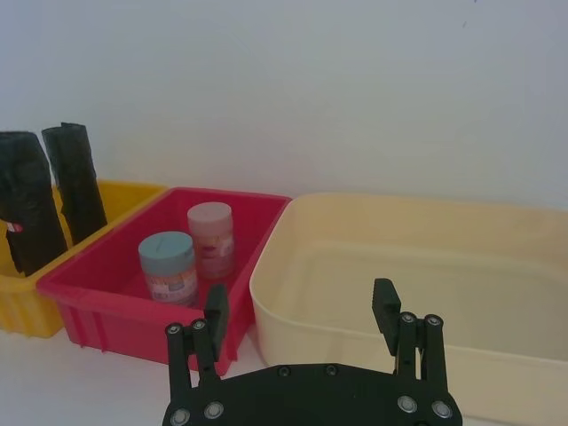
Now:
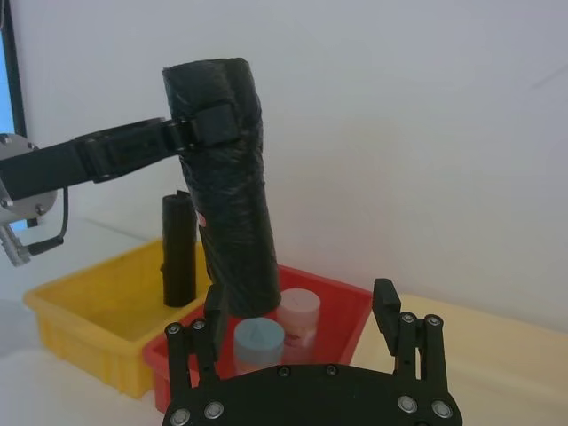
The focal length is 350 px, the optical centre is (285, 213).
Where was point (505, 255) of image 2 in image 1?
[406, 140]
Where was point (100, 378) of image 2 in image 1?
[3, 328]
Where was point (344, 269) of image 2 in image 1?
[261, 183]
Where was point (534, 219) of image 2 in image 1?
[427, 99]
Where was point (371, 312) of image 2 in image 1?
[284, 212]
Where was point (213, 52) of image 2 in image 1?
out of view
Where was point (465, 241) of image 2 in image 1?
[369, 133]
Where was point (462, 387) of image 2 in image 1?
[378, 266]
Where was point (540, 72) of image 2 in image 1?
out of view
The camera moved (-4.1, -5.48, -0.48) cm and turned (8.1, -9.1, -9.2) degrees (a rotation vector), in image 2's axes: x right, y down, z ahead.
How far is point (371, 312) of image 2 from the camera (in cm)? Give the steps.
Match in image 1: (284, 212)
Lens distortion: small
Without the rotation = (284, 212) rotated by (-8.1, 9.1, 9.2) degrees = (336, 266)
Disparity in y = 266 - 312 = -46 px
Pixels from centre = 266 - 213 = 53 px
Depth = (focal length × move down - pixels from centre × move ahead) / disparity = (350 × (-5.48) - 53 × (-0.48)) / (-46) = (-1918 - (-25.44)) / (-46) = -1892.56 / (-46) = 41.1 cm
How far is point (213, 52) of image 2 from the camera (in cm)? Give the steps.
Match in image 1: out of view, so can't triangulate
Estimated depth ≈ 54.0 cm
